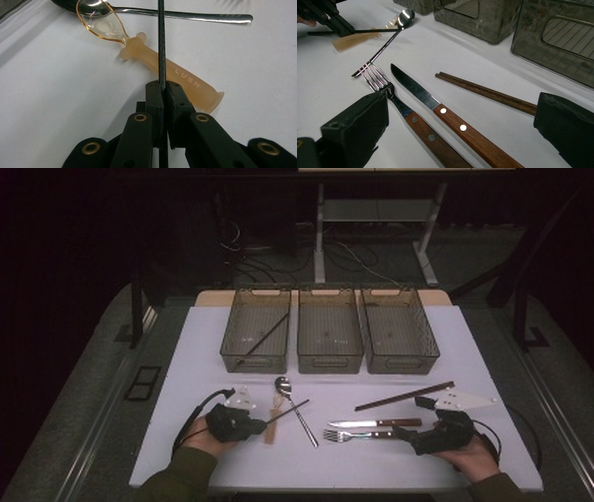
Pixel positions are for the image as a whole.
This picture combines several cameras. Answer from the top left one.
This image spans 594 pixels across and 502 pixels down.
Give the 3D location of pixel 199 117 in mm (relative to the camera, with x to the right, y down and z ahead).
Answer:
(23, 15, 70)

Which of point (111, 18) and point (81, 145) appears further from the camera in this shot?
point (111, 18)

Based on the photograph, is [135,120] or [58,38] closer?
[135,120]

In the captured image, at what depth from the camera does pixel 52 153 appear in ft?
0.317

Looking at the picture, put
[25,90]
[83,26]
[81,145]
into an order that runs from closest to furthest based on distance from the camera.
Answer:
[81,145], [25,90], [83,26]

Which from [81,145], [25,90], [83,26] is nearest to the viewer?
[81,145]

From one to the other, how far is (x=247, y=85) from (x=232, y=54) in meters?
0.030

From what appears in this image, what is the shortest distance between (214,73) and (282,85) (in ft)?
0.199

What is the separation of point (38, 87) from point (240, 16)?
190 mm

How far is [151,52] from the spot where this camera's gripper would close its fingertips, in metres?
0.033

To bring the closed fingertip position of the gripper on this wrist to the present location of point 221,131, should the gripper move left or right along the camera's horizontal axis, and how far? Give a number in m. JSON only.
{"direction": "right", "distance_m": 0.020}

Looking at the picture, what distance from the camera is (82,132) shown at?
10.3cm

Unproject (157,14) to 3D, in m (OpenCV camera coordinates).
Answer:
(0.008, -0.065, 0.143)

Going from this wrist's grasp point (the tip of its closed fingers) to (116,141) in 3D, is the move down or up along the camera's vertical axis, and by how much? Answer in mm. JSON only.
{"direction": "down", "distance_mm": 17}

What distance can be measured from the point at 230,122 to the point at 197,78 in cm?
4.4

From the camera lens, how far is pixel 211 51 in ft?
0.442

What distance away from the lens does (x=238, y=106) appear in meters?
0.119

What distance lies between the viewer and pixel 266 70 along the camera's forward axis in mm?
133

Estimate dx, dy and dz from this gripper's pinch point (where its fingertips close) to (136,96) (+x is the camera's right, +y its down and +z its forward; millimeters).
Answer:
(-19, 2, 1)

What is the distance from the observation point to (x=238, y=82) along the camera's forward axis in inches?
4.99

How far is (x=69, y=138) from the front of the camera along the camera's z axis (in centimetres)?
10.1

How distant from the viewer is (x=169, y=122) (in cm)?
8.0

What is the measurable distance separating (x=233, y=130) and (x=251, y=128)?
15mm

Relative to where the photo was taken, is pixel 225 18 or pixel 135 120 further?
pixel 225 18

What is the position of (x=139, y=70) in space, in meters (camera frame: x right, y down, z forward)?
(-0.008, -0.010, 0.122)

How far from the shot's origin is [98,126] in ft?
0.345
